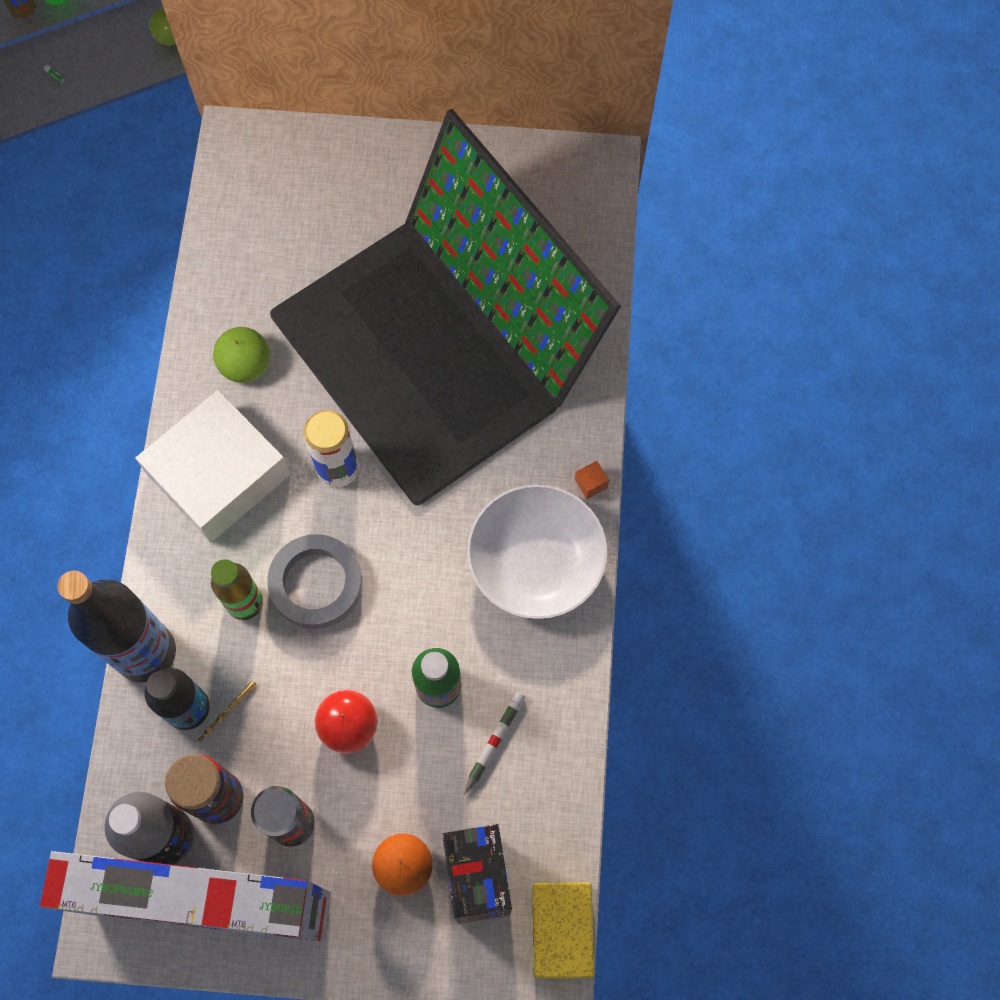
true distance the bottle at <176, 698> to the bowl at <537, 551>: 1.5 ft
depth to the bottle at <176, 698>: 5.1 ft
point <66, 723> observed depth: 8.2 ft
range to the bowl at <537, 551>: 5.6 ft
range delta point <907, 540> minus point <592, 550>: 3.0 ft
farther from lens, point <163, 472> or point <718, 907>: point <718, 907>
